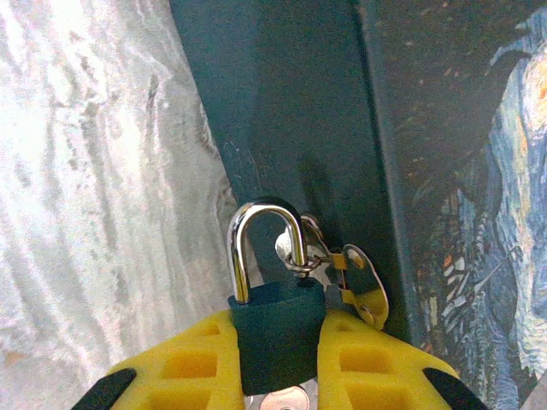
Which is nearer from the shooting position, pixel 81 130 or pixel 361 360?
pixel 361 360

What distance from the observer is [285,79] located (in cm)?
6.9

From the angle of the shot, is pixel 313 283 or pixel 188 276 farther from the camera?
pixel 188 276

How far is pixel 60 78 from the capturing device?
0.089 m

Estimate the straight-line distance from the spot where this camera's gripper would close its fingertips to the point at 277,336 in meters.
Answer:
0.018

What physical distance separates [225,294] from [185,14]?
3.80 inches

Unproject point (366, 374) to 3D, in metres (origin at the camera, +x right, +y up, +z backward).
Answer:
(0.017, -0.031, -0.060)

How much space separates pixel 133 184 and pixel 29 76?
38 mm

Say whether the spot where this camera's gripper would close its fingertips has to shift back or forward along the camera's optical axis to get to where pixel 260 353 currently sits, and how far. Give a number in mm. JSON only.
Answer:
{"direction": "back", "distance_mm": 21}

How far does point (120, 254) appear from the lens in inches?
4.18

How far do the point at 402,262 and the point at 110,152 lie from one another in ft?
0.282

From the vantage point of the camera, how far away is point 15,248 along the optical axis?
9.1 cm

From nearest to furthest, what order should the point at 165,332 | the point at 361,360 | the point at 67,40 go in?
the point at 361,360, the point at 67,40, the point at 165,332

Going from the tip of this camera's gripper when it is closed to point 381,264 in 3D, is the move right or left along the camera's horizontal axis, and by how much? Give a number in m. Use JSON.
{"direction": "right", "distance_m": 0.021}

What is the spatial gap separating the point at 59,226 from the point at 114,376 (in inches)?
2.12

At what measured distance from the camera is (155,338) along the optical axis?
0.118 m

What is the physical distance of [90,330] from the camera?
0.105 m

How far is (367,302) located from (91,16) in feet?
0.344

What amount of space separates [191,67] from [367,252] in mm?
78

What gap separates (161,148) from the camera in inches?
4.22

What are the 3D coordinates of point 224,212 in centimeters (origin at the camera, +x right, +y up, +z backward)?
(-1.9, -0.3, -12.4)

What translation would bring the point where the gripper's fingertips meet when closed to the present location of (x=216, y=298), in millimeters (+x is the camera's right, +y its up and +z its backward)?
(-23, -1, -35)

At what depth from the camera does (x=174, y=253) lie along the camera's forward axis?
116 mm

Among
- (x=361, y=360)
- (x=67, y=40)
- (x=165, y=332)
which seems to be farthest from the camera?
(x=165, y=332)

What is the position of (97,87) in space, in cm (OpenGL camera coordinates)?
(-5.1, 3.4, -9.4)

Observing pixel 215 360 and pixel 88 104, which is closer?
pixel 215 360

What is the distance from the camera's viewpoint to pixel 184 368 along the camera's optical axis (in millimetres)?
66
